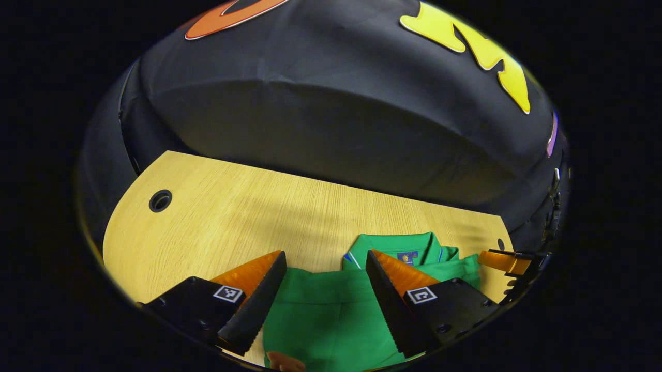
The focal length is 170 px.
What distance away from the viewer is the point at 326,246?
0.199 m

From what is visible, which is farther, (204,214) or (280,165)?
(280,165)

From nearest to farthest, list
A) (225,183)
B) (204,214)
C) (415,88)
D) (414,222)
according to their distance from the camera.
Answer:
1. (415,88)
2. (204,214)
3. (225,183)
4. (414,222)

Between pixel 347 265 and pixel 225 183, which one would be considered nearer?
pixel 347 265

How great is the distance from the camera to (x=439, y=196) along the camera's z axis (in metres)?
0.311

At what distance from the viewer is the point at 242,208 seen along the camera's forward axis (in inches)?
8.28

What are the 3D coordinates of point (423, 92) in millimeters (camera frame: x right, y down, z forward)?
(123, -144, 157)

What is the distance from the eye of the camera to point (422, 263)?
0.198m

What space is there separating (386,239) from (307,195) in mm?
141

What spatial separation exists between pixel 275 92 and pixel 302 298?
0.950ft

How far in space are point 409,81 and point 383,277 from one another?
242 mm

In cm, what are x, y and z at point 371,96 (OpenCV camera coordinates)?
(5.3, -13.3, 17.7)

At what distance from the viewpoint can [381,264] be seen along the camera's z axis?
117 millimetres

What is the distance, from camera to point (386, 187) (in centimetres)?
30.0

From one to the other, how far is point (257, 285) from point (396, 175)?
0.892ft

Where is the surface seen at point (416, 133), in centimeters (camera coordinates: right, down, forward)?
(12.6, -9.1, 20.6)

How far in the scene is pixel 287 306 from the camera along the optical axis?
129 millimetres

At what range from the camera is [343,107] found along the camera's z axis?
0.633ft

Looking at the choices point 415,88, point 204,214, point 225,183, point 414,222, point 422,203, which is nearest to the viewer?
point 415,88

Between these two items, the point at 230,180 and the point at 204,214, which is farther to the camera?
the point at 230,180

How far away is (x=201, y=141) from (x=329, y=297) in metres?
0.371

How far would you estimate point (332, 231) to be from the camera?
21.8cm

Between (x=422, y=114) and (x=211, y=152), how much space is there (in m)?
0.381
